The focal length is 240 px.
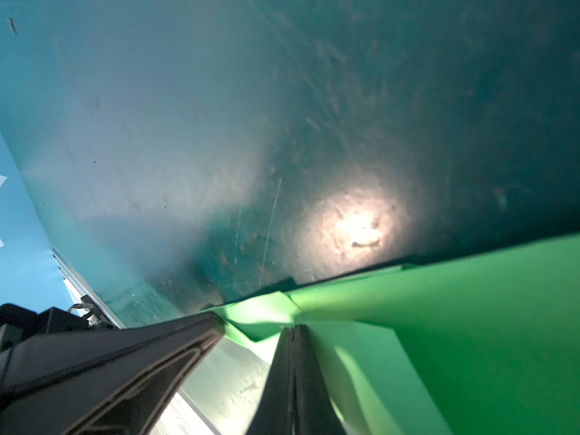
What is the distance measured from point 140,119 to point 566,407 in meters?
0.165

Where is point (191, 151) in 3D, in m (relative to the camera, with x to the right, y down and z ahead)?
(-0.041, -0.026, 0.100)

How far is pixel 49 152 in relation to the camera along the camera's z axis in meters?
0.247

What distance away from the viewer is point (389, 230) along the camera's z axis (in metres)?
0.063

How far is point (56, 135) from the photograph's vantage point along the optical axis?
21.0 centimetres

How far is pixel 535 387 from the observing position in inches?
2.15

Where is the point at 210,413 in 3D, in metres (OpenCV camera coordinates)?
(-0.068, 0.155, 0.217)

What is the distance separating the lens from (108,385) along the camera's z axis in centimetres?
9.6

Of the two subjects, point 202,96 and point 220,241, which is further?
point 220,241

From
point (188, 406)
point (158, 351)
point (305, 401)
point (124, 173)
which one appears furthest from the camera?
point (188, 406)

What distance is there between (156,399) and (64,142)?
0.677 feet

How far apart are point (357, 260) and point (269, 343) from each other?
6.1 cm

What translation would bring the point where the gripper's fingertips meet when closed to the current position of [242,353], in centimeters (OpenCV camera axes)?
(-2.4, 2.5, 4.1)

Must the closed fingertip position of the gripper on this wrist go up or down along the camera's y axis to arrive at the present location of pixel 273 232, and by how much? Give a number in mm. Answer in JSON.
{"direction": "up", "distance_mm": 40}

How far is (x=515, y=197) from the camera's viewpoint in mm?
46

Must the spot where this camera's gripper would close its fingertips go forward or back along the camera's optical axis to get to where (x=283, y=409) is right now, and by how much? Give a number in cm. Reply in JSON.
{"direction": "back", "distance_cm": 3.5}

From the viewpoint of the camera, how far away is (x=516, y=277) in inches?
1.93

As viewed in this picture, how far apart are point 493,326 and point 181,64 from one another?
116 millimetres

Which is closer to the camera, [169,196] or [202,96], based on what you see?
[202,96]

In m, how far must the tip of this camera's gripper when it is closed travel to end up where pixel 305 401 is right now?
0.034

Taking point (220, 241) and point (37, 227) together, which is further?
point (37, 227)

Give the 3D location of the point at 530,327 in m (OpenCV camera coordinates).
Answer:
(0.048, 0.021, 0.051)

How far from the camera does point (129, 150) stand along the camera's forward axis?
135 mm

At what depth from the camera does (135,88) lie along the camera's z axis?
109 mm

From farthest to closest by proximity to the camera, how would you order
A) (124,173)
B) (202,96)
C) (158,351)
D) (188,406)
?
(188,406)
(124,173)
(158,351)
(202,96)

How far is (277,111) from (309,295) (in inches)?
2.29

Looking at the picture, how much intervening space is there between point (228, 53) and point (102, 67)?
3.74 inches
